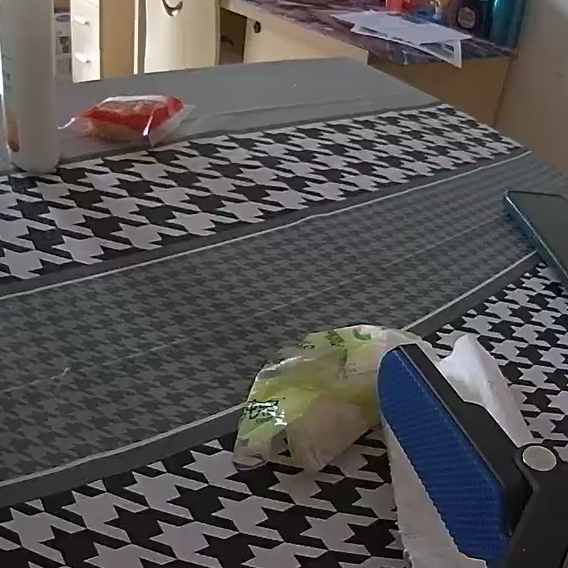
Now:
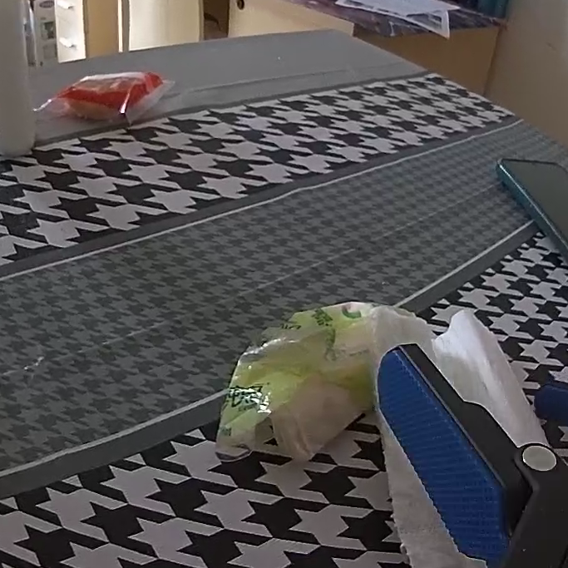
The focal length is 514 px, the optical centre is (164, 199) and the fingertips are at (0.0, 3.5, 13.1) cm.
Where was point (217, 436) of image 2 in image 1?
[234, 446]
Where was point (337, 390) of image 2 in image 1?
[348, 407]
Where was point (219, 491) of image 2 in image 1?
[235, 498]
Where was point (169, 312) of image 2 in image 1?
[189, 329]
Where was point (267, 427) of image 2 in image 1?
[282, 439]
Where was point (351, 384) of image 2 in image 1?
[361, 401]
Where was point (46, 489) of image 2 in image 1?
[71, 492]
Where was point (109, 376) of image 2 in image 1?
[132, 388]
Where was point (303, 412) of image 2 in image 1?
[316, 427]
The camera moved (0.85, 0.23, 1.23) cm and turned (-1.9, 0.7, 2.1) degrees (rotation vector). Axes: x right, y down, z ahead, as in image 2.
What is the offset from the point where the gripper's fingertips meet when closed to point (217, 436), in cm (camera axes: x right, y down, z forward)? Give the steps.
In image 1: (234, 446)
Lens distortion: too large to triangulate
Depth ~ 16.3 cm
Right of the camera ~ 1.8 cm
Down from the camera ~ 8.1 cm
From the fingertips = (right, down, depth) - fingertips = (1.8, 8.1, 16.3) - (0.0, 3.5, 13.1) = (1.8, 4.6, 3.2) cm
Between the fingers? no
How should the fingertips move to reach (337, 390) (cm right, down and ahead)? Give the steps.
In image 1: (348, 407)
Lens distortion: too large to triangulate
Depth ~ 16.1 cm
Right of the camera ~ 5.9 cm
Down from the camera ~ 6.6 cm
From the fingertips = (right, down, depth) - fingertips = (5.9, 6.6, 16.1) - (0.0, 3.5, 13.1) = (5.9, 3.1, 3.0) cm
Between the fingers? no
